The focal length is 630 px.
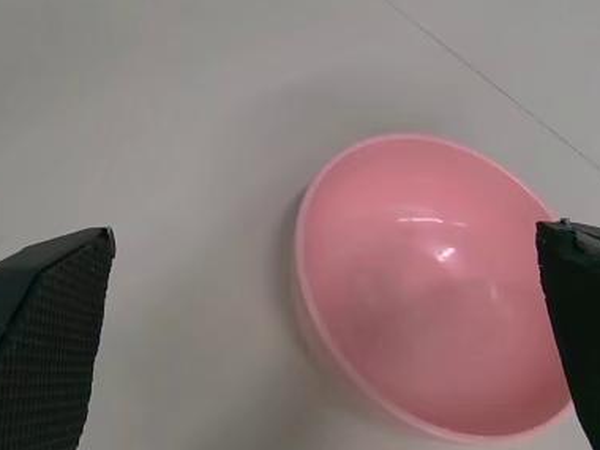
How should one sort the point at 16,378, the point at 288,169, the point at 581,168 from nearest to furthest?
the point at 16,378, the point at 288,169, the point at 581,168

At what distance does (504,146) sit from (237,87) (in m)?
0.172

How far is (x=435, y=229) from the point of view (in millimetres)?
317

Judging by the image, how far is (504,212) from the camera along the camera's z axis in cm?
30.9

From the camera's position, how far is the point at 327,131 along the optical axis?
0.340 m

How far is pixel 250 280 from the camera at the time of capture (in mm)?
279

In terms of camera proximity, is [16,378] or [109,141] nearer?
[16,378]

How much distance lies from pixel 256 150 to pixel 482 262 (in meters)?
0.125

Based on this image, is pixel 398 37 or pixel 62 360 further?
pixel 398 37

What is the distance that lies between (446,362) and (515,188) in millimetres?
89

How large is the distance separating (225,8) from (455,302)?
0.690 ft

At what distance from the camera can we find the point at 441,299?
302 millimetres

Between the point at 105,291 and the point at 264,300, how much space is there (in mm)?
180

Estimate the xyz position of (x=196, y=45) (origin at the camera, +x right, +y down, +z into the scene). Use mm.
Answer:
(-58, -100, 338)

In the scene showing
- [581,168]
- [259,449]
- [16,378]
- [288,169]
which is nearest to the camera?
[16,378]

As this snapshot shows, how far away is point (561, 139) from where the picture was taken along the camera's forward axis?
412mm

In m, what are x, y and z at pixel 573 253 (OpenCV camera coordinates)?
(0.039, 0.004, 0.092)

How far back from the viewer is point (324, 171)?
27.1cm

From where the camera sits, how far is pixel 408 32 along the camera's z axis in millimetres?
411

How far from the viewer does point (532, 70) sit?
43.8 centimetres

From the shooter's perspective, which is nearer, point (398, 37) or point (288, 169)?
point (288, 169)

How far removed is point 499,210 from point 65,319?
26.3cm

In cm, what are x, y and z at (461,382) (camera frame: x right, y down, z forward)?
(7.0, 6.8, 28.0)
